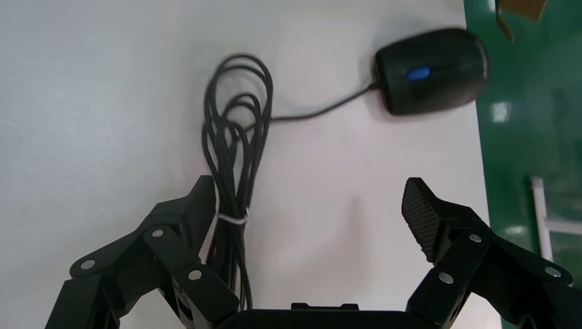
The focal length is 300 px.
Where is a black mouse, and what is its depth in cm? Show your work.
Pixel: (433, 65)
Edges: (378, 81), (487, 61)
Apparent span = sqrt((487 - 378)^2 + (81 - 61)^2) = 111 px
Real span: about 8.1 cm
Distance = focal length * real span / apparent span = 300 * 8.1 / 111 = 21.9 cm
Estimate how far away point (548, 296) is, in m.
0.077
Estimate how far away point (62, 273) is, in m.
0.143
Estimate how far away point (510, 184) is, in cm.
115.1
